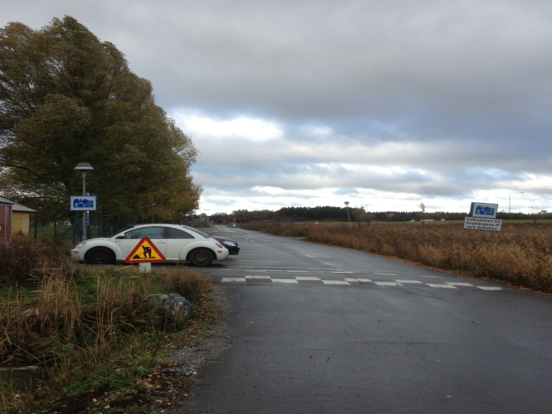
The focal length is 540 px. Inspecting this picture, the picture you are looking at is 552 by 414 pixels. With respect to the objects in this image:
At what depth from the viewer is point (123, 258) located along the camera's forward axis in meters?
16.3

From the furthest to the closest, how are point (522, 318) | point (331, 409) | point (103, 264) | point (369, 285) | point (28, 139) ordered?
point (28, 139) > point (103, 264) > point (369, 285) > point (522, 318) > point (331, 409)

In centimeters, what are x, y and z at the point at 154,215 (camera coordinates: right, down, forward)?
(-1380, 95, 6000)

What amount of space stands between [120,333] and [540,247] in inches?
555

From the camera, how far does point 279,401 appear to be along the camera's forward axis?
4783mm

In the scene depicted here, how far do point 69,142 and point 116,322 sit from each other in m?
21.4

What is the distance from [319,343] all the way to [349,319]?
181 cm

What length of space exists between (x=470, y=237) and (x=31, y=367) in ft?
80.8

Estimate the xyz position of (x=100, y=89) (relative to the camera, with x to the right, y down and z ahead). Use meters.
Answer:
(-9.48, -6.33, 28.55)

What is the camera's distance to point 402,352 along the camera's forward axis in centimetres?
676

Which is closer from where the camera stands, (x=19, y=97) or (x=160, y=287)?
(x=160, y=287)

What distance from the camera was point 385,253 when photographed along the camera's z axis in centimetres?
2756

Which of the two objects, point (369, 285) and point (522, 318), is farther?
point (369, 285)

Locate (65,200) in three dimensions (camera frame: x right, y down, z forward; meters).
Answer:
(-10.51, -0.30, 26.38)

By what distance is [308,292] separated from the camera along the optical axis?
1197 cm

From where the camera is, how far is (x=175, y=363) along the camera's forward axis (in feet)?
19.5

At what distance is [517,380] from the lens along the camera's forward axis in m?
5.62

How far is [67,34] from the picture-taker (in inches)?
1104

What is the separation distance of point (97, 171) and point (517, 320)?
2264cm

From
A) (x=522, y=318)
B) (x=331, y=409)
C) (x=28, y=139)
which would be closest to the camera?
(x=331, y=409)

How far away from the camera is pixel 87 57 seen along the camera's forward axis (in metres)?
27.7

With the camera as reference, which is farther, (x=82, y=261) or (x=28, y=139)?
(x=28, y=139)

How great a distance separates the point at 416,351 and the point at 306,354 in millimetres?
1419
